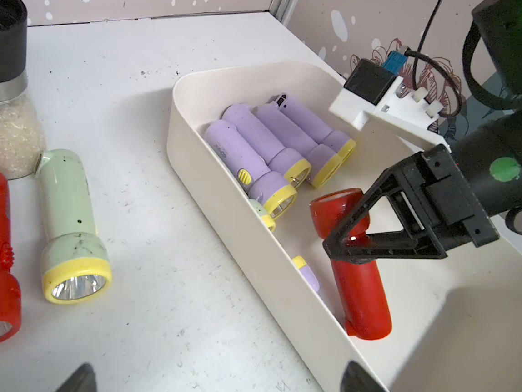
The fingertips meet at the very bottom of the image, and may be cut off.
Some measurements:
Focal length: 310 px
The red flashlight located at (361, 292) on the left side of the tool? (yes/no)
no

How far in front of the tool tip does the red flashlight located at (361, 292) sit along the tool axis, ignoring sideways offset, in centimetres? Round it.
13 centimetres

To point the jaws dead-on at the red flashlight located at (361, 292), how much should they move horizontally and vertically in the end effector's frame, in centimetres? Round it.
right by 12 centimetres; down by 9 centimetres

